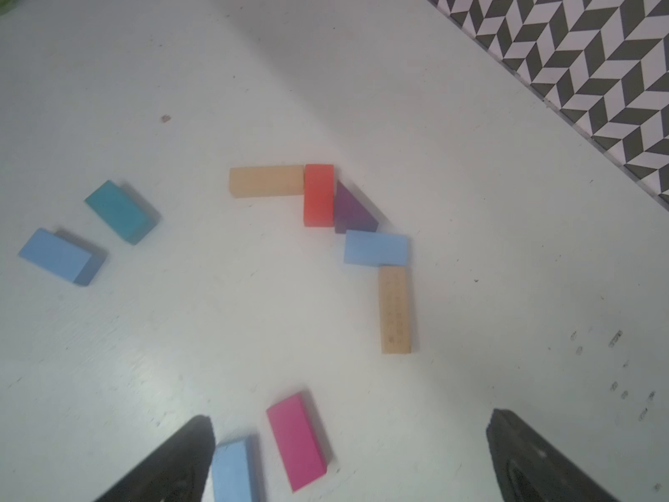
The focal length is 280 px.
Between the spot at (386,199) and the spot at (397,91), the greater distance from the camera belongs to the spot at (397,91).
